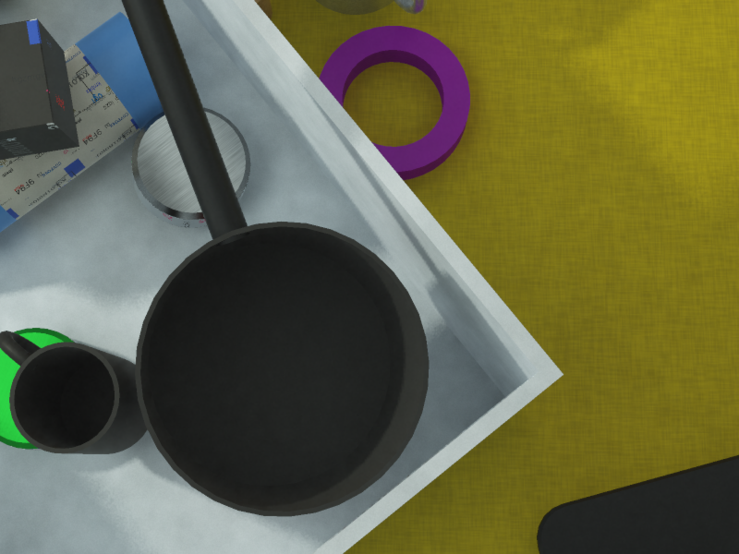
What is the depth value of the point at (301,234)?
Around 68.5 centimetres
Can you measure the mug at (73,397) to the pot at (270,337)?
Around 15.1 centimetres
how far away is the mug at (73,397) from the camera in this shot
Around 78.1 centimetres
Distance from camera to the pot at (270,337): does it exceed 200 centimetres? (yes/no)
No
Let me know the depth of the point at (586,513).
Around 79.7 centimetres
I need the actual distance from the point at (49,299) to the point at (301,234), not the on-screen one.
Around 24.9 centimetres
Give me the direct distance from the point at (471,138) to the point at (351,219).
Around 11.2 centimetres
What's the z-distance of the point at (351,219) from the camera?
Around 84.6 centimetres
